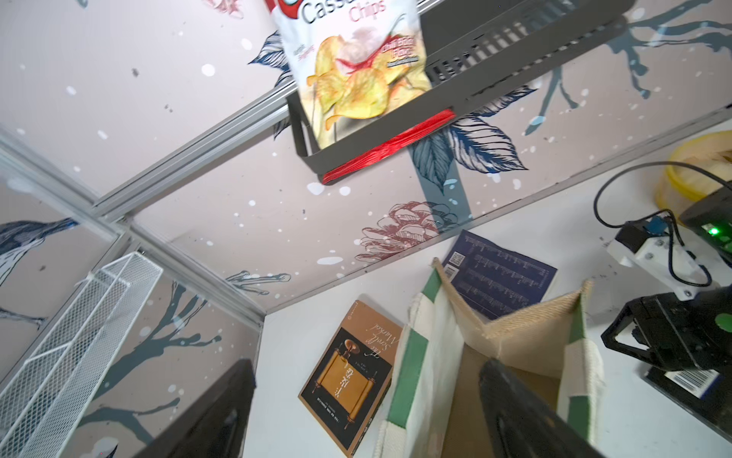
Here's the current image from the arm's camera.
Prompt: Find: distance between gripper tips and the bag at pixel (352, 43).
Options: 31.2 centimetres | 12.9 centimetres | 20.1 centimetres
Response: 31.2 centimetres

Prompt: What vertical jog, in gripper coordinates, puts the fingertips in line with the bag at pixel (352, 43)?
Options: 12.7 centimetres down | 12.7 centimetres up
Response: 12.7 centimetres up

